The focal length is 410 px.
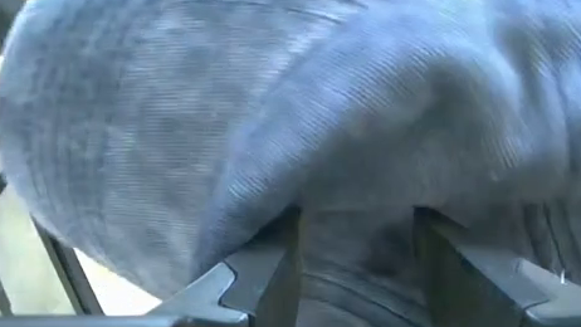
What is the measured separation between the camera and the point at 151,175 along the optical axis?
0.338ft

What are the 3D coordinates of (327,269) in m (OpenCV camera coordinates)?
(0.009, 0.026, 0.100)

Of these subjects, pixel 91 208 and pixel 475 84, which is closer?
pixel 475 84

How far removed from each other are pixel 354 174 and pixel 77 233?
0.283 ft

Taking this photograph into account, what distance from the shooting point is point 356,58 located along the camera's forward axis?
7.9 cm

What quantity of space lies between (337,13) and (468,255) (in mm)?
55

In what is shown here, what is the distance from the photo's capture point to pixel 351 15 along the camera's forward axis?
0.271 feet

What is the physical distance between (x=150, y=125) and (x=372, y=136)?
5.4cm

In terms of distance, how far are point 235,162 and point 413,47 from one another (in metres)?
0.043

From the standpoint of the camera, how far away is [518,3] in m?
0.079

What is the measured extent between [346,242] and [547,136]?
0.050 m

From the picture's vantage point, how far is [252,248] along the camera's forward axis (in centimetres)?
8.1

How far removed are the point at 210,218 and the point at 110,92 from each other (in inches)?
1.64

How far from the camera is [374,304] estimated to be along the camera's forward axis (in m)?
0.097

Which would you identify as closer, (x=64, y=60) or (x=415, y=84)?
(x=415, y=84)

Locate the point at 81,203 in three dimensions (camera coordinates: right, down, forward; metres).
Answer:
(-0.057, 0.011, 0.117)

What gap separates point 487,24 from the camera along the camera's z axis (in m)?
0.078

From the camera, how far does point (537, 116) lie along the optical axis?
0.257ft

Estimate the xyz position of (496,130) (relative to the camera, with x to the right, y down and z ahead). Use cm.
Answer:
(4.0, -0.7, 7.7)

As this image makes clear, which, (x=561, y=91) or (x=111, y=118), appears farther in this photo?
(x=111, y=118)

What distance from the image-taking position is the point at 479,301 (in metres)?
0.070
